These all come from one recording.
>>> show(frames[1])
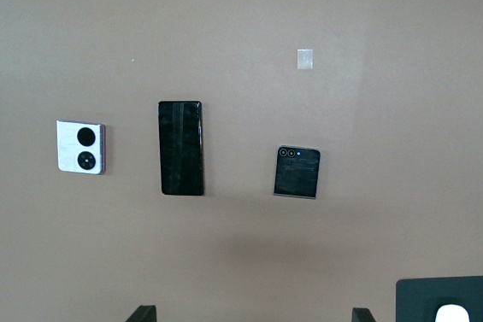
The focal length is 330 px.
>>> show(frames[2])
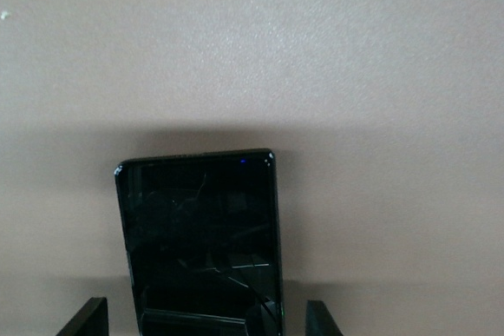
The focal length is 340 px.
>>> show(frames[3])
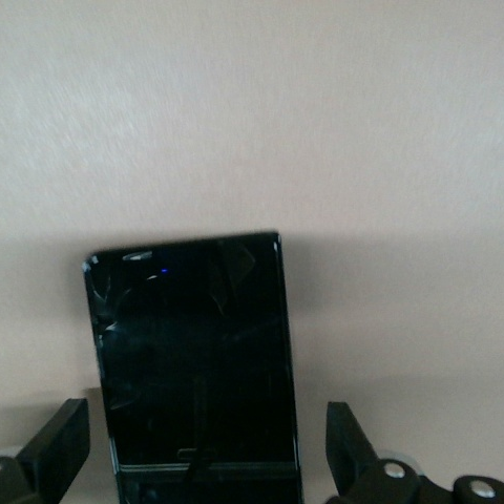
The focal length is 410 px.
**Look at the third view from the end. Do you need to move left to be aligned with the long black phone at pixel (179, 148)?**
Yes

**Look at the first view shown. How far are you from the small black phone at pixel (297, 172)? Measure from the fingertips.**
0.404 m

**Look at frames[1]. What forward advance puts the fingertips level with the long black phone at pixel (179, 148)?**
0.398 m

